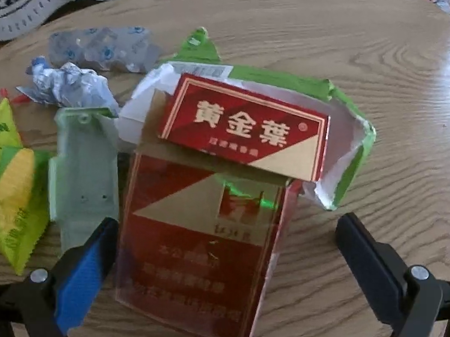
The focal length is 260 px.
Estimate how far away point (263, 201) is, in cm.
8.4
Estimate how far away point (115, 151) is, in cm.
11.2
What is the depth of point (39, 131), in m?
0.17
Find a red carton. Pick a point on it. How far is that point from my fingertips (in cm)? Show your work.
Where the fingertips would meet: pixel (232, 219), depth ≈ 12.9 cm
Red carton: pixel (212, 117), depth ≈ 8.6 cm
Ahead = object depth − fingertip depth = 8.6 − 12.9 = -4.3 cm
Right of the fingertips ≈ -0.7 cm
Down from the fingertips ≈ -4.6 cm
Straight-line distance = √(ahead² + right² + down²) = √((-4.3)² + (-0.7)² + (-4.6)²) = 6.3 cm
